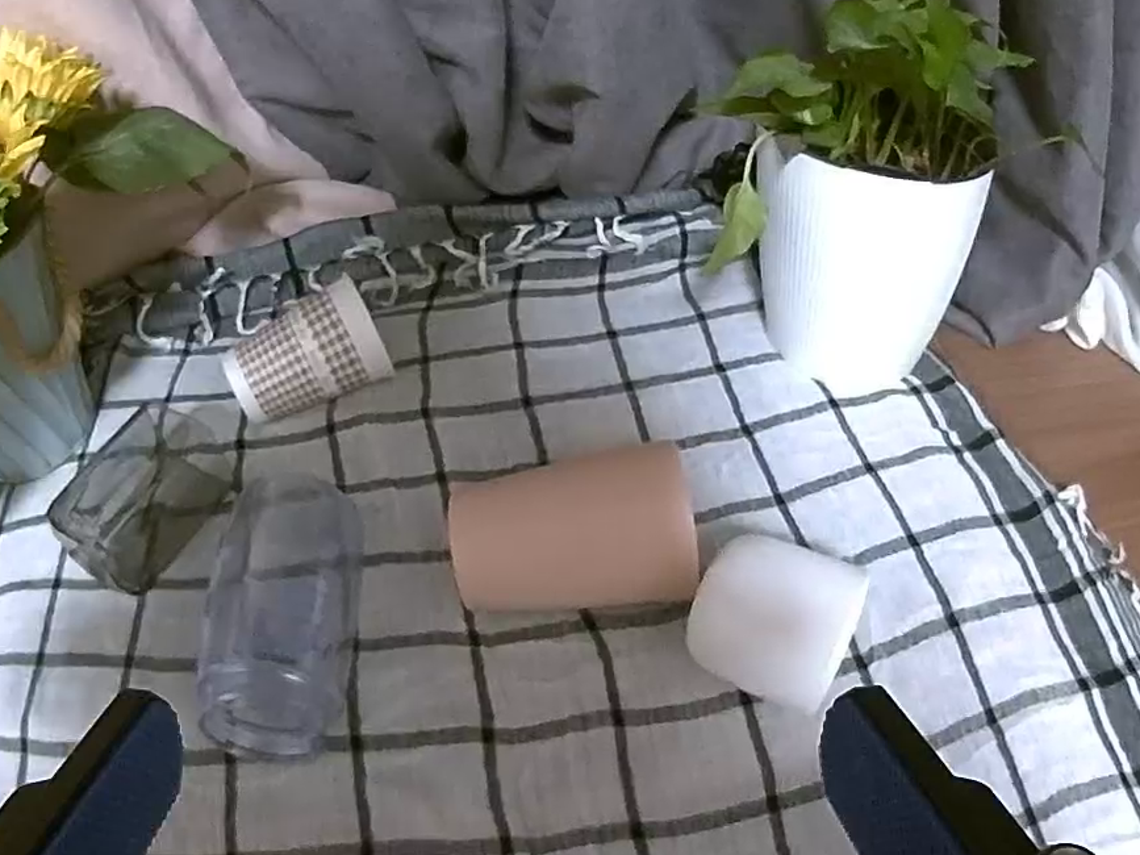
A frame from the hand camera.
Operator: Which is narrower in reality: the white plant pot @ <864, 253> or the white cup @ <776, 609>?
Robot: The white cup
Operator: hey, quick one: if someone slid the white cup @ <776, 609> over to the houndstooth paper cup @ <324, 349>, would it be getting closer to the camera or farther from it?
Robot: Farther
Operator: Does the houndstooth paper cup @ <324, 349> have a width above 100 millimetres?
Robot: No
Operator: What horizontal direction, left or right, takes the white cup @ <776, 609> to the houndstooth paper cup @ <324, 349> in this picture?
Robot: Left
